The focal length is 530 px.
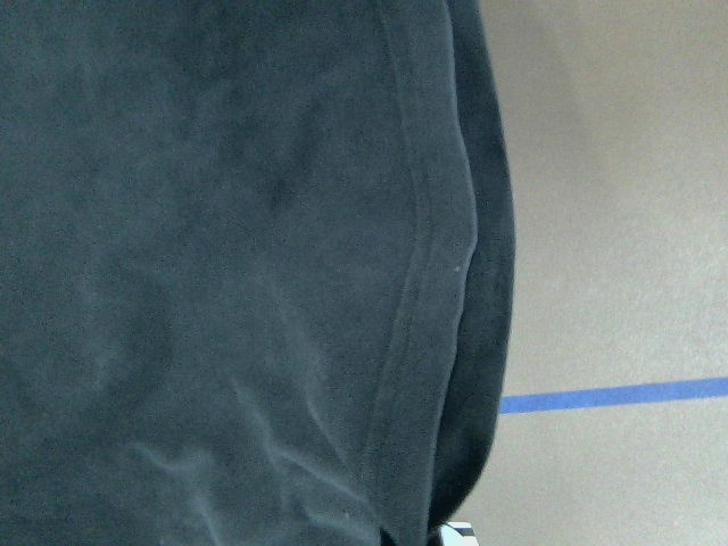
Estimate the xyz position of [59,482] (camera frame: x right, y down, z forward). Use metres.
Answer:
(-0.147, 0.102, 0.252)

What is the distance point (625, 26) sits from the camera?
16.7cm

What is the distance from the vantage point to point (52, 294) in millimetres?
234

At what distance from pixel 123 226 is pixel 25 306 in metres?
0.062

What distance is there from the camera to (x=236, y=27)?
0.194 metres

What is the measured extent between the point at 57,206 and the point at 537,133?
199 mm

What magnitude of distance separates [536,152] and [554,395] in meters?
0.113

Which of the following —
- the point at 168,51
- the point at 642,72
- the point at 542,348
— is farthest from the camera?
the point at 542,348

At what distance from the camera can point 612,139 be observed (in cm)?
18.3

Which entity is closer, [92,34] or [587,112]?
[587,112]

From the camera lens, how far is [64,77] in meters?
0.212

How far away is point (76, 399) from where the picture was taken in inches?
9.37

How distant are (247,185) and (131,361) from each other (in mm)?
96

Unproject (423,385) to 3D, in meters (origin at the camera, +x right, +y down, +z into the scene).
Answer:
(0.018, 0.035, 0.163)

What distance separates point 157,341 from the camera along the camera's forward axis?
22.8cm

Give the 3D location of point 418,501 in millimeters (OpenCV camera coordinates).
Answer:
(15, 67, 153)

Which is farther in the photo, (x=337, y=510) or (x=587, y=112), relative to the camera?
(x=337, y=510)

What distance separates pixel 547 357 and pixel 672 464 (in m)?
0.087

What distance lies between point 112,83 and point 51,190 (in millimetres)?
54

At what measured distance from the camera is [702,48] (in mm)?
165

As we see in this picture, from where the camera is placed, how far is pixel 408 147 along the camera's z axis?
186 millimetres

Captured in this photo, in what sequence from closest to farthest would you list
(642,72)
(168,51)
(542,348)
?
(642,72), (168,51), (542,348)

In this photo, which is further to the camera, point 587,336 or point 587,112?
point 587,336
